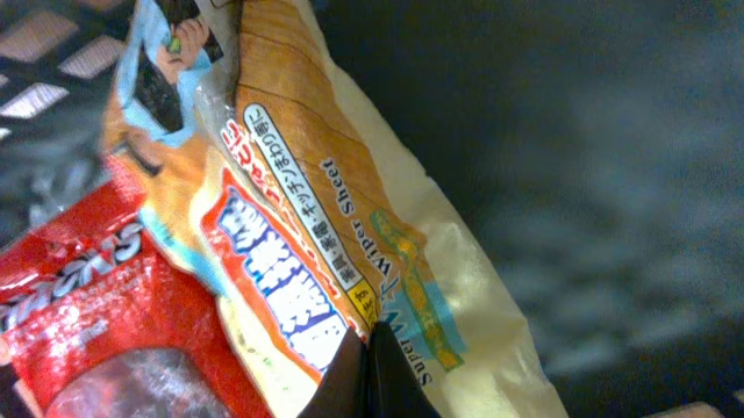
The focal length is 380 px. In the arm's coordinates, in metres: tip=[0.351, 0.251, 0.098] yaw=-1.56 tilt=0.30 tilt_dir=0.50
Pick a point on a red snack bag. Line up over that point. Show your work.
Red snack bag: at (114, 347)
Spot straight below the gripper: (397, 249)
Offset right in the image ≈ -0.120 m
Offset up in the image ≈ -0.041 m
Image right, in the arm's axes = (cos(yaw), sin(yaw)) = (cos(-1.56), sin(-1.56)) = (0.011, -1.000)
Image up, in the arm's axes = (-sin(yaw), cos(yaw)) = (1.000, 0.011)
Move = offset right × image right + offset up × image up = -0.120 × (0.011, -1.000) + (-0.041) × (1.000, 0.011) = (-0.042, 0.120) m
New position = tip + move = (0.351, 0.251) + (-0.042, 0.120) = (0.309, 0.371) m
Length of the move = √((-0.042)² + 0.120²) = 0.127 m
Lined up before the move (within 0.02 m)? 0.127 ≥ 0.02, so no
